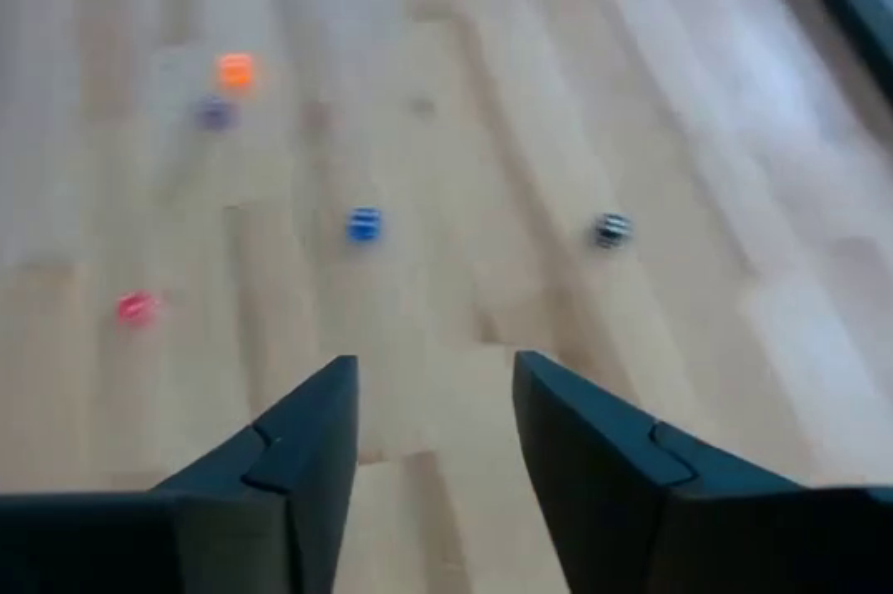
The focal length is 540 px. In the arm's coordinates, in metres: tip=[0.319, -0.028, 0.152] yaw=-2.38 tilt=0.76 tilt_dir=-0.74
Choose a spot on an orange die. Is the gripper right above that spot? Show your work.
Orange die: pixel (234, 63)
Where the gripper would land: (439, 459)
Error right in the image ≈ -0.121 m
Error up in the image ≈ 0.233 m
Image right, in the arm's axes = (cos(yaw), sin(yaw)) = (cos(-2.38), sin(-2.38)) = (-0.724, -0.690)
Image up, in the arm's axes = (-sin(yaw), cos(yaw)) = (0.690, -0.724)
Move = error right × image right + error up × image up = -0.121 × (-0.724, -0.690) + 0.233 × (0.690, -0.724) = (0.248, -0.085) m
New position = tip + move = (0.319, -0.028) + (0.248, -0.085) = (0.567, -0.113) m
Length of the move = √(0.248² + (-0.085)²) = 0.262 m
Lined up (within 0.02 m)? 0.262 ≥ 0.02, so no
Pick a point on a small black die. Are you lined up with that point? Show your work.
Small black die: pixel (614, 223)
Where the gripper would land: (439, 459)
Error right in the image ≈ 0.095 m
Error up in the image ≈ 0.119 m
Image right, in the arm's axes = (cos(yaw), sin(yaw)) = (cos(-2.38), sin(-2.38)) = (-0.724, -0.690)
Image up, in the arm's axes = (-sin(yaw), cos(yaw)) = (0.690, -0.724)
Move = error right × image right + error up × image up = 0.095 × (-0.724, -0.690) + 0.119 × (0.690, -0.724) = (0.013, -0.152) m
New position = tip + move = (0.319, -0.028) + (0.013, -0.152) = (0.332, -0.180) m
Length of the move = √(0.013² + (-0.152)²) = 0.153 m
Lined up (within 0.02 m)? 0.153 ≥ 0.02, so no
